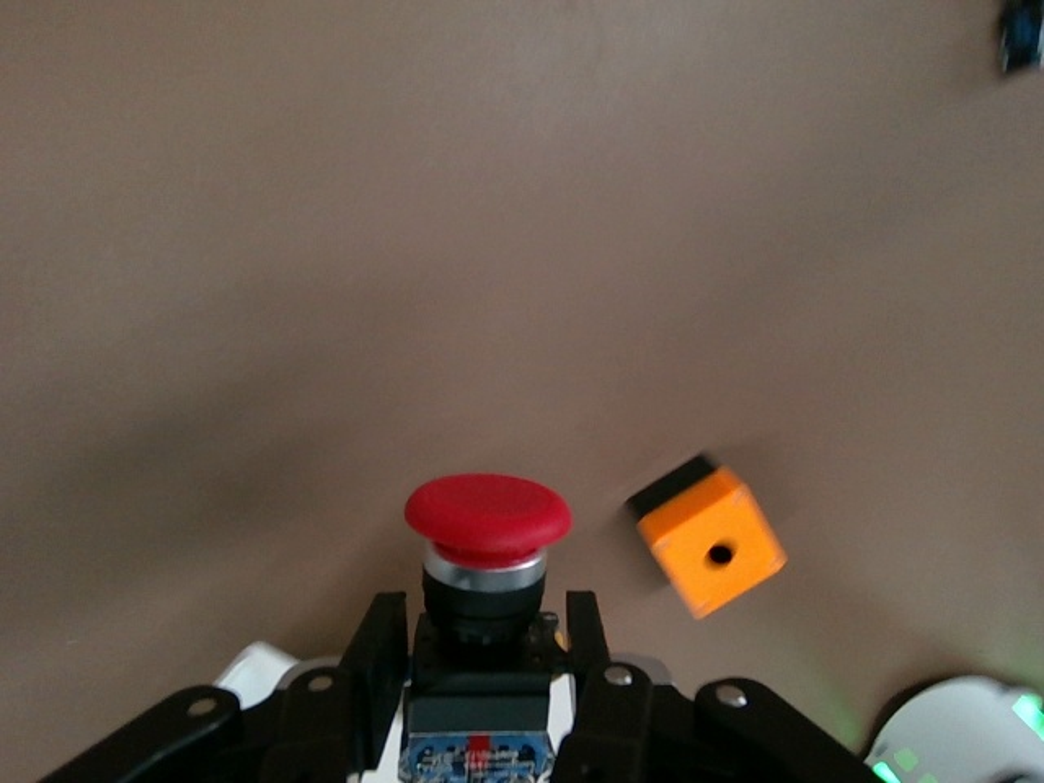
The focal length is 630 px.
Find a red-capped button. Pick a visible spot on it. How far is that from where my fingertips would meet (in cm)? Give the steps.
Where the fingertips would meet: at (484, 623), depth ≈ 16.4 cm
Red-capped button: at (486, 521), depth ≈ 13.4 cm
Ahead = object depth - fingertip depth = 13.4 - 16.4 = -3.0 cm
Right of the fingertips ≈ 0.3 cm
Down from the fingertips ≈ -3.3 cm
Total distance = √(ahead² + right² + down²) = √((-3.0)² + 0.3² + (-3.3)²) = 4.5 cm
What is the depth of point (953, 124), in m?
0.424
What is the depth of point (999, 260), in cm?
46.3
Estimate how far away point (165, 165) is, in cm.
36.5
